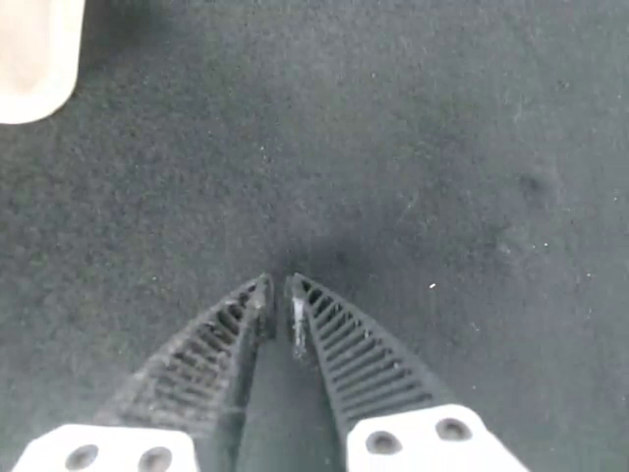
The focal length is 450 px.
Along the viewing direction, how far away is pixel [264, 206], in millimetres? It's about 156 mm away.
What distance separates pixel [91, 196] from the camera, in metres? 0.139 m, roughly.
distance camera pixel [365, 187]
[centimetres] Roughly 16.6 cm.
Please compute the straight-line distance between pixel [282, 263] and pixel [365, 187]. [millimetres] approx 42 mm
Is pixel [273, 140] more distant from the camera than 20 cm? No.
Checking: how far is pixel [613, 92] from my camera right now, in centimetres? The depth is 20.1 cm.
